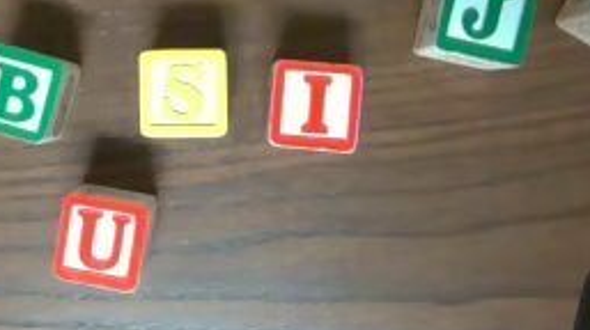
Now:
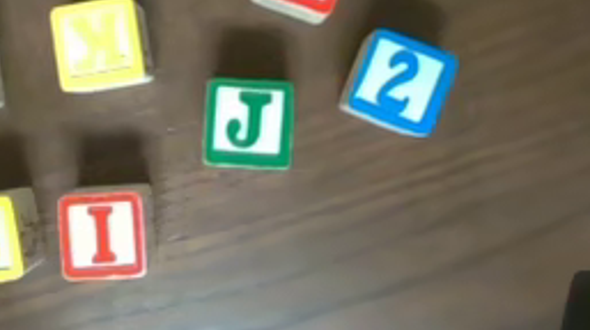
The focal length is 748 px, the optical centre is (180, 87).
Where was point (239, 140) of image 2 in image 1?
[474, 31]
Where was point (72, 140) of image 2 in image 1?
[276, 13]
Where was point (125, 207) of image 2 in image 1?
[345, 80]
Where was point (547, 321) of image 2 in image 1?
out of view
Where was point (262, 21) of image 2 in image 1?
out of view
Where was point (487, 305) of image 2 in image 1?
out of view
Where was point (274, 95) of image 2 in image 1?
out of view
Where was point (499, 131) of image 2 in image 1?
out of view
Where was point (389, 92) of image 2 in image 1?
out of view
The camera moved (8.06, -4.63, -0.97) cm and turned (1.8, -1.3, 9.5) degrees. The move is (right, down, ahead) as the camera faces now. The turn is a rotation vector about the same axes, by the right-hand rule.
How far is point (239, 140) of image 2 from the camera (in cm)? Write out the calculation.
Match in image 1: (474, 31)
Lens distortion: small
With the camera's turn undone = (474, 31) rotated by (-1.8, 1.3, -9.5) degrees = (481, 5)
Shift in x = 481 − 239 = 242 px
Pixels from centre = 481 − 180 = 301 px
Depth = (focal length × move right − pixels from centre × move ahead) / shift = (748 × 8.06 − 301 × (-0.97)) / 242 = (6028.88 − (-291.97)) / 242 = 6320.85 / 242 = 26.1 cm
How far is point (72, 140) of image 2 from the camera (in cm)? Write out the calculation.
Match in image 1: (276, 13)
Lens distortion: small
With the camera's turn undone = (276, 13) rotated by (-1.8, 1.3, -9.5) degrees = (281, 20)
Shift in x = 281 − 72 = 209 px
Pixels from centre = 281 − 180 = 101 px
Depth = (focal length × move right − pixels from centre × move ahead) / shift = (748 × 8.06 − 101 × (-0.97)) / 209 = (6028.88 − (-97.97)) / 209 = 6126.85 / 209 = 29.3 cm
